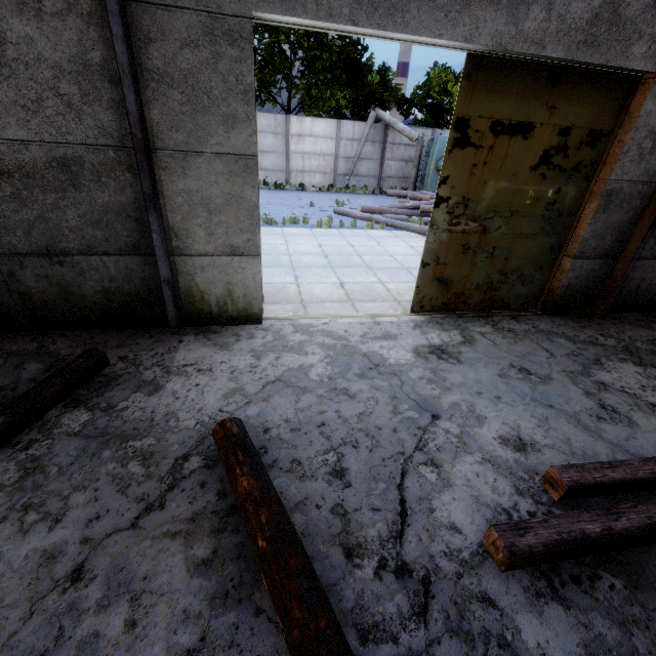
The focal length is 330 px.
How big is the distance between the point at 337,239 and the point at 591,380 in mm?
7867

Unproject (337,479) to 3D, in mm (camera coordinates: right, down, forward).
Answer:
(93, 1439, 3121)

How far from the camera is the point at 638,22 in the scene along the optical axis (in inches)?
168

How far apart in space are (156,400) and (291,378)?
5.31ft

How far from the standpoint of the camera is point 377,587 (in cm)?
239

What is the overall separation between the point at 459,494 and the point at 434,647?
121 centimetres

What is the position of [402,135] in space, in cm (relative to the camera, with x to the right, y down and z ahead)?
(445, -1150, 1962)

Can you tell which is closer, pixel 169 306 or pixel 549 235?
pixel 169 306

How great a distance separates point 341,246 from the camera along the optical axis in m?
10.1

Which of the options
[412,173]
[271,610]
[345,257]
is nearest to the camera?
[271,610]

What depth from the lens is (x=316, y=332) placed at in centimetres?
541

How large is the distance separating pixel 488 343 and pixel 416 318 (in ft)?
4.21

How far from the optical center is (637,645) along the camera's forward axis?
221 cm

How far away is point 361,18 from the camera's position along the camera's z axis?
374 cm

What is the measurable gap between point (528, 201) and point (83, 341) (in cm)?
731

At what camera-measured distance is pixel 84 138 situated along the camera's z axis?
382 centimetres

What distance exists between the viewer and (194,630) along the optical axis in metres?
2.11

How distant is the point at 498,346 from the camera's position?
17.8 ft

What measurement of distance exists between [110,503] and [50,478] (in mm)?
669

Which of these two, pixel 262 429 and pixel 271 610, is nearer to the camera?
pixel 271 610

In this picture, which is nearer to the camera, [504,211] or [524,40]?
[524,40]

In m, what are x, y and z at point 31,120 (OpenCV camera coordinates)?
(-3.31, -2.31, 3.66)

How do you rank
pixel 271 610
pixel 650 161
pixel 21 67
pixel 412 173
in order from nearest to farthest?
pixel 271 610 < pixel 21 67 < pixel 650 161 < pixel 412 173
